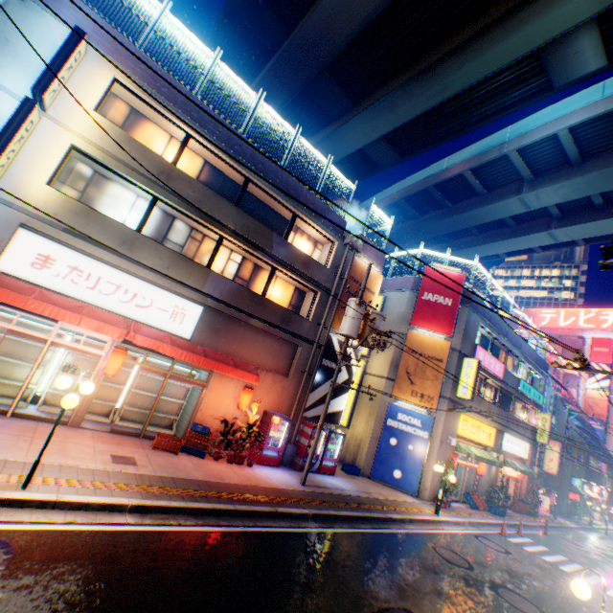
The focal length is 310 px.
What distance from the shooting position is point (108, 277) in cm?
1063

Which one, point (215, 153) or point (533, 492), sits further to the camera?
point (533, 492)

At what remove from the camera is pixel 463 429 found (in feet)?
64.3

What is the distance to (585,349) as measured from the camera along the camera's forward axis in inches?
2087

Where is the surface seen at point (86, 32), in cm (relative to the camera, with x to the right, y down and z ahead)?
(-724, -904, 1010)

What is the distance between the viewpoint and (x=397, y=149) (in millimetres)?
27969

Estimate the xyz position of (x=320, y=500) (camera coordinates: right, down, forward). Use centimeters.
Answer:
(51, 707, 1117)

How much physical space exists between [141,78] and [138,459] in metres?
13.0

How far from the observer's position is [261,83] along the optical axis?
24062 millimetres

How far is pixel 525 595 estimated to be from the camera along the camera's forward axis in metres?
9.80

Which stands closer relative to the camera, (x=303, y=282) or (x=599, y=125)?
(x=303, y=282)

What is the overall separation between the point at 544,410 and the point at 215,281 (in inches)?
1442

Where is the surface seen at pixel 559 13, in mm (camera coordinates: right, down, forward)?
(12347, -14261, 14938)

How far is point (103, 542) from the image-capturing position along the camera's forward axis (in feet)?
18.6

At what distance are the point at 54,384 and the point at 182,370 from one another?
4320mm

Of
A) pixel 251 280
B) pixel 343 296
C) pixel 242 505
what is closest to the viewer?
pixel 242 505

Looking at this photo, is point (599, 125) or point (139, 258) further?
point (599, 125)

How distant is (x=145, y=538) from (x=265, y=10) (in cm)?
2814

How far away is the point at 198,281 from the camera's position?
12.2 metres

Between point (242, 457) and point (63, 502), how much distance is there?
672cm

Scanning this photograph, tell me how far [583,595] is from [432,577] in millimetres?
4307

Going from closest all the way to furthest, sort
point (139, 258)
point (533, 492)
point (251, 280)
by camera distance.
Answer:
1. point (139, 258)
2. point (251, 280)
3. point (533, 492)

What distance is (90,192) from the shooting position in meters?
11.0
